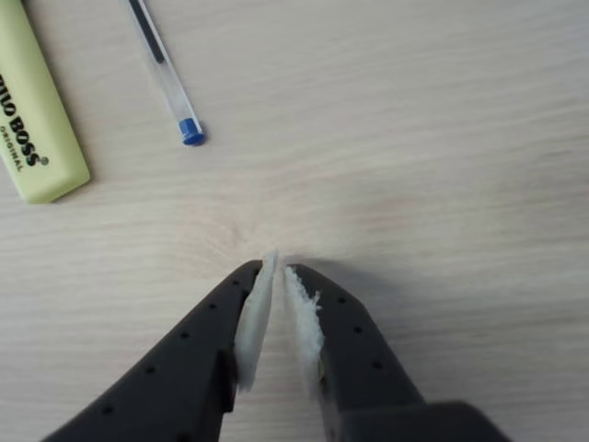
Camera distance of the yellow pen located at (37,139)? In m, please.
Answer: It's roughly 0.142 meters from the lens.
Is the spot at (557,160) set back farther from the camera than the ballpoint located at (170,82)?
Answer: No.
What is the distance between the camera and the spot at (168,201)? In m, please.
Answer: 0.144 meters or so.
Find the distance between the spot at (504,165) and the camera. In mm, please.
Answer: It's about 120 millimeters away.
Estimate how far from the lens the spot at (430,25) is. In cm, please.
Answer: Somewhere near 12.3 centimeters.
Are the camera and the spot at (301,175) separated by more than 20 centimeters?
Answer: No.
